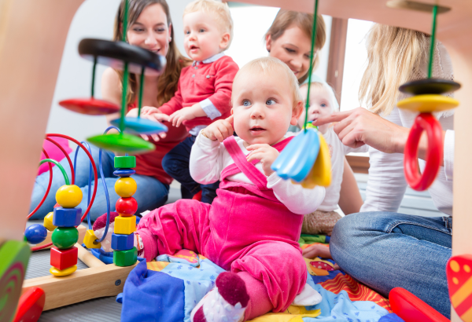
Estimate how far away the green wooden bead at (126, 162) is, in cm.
67.2
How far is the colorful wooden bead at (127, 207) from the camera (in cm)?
66.5
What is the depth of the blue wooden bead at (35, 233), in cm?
67.2
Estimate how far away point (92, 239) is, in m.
0.734
